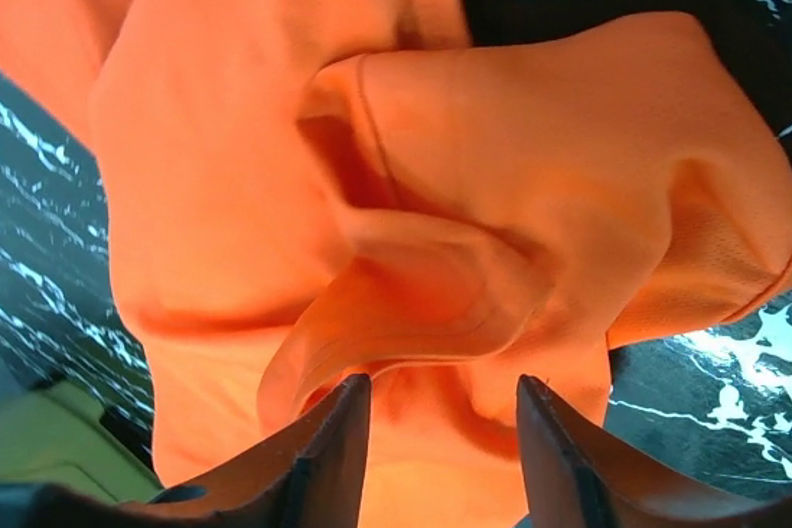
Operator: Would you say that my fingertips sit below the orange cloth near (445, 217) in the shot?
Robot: Yes.
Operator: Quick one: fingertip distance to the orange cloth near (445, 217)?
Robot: Roughly 5.0 cm.
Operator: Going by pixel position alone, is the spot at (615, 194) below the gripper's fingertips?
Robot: No.
